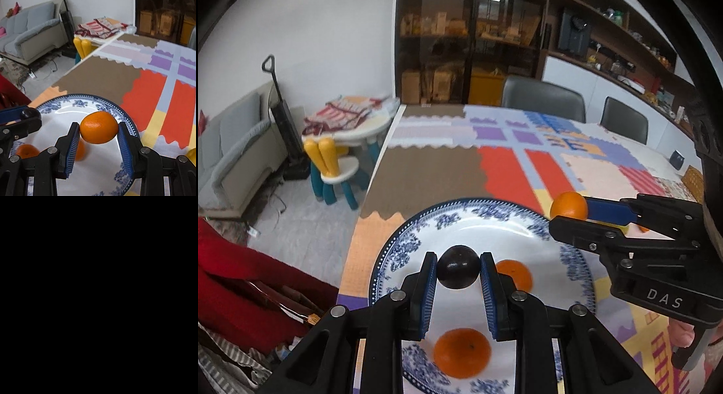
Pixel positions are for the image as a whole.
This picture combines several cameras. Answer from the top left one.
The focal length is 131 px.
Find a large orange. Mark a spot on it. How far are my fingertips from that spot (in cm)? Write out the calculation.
Where the fingertips would meet: pixel (99, 126), depth: about 12.9 cm
Large orange: pixel (98, 130), depth: about 10.8 cm
Ahead = object depth - fingertip depth = 10.8 - 12.9 = -2.1 cm
Right of the fingertips: about -0.1 cm
Down from the fingertips: about -0.3 cm
Total distance = sqrt(ahead^2 + right^2 + down^2) = sqrt((-2.1)^2 + (-0.1)^2 + (-0.3)^2) = 2.1 cm
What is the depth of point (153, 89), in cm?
27.1
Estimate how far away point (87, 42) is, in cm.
108.2
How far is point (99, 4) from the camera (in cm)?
138.2
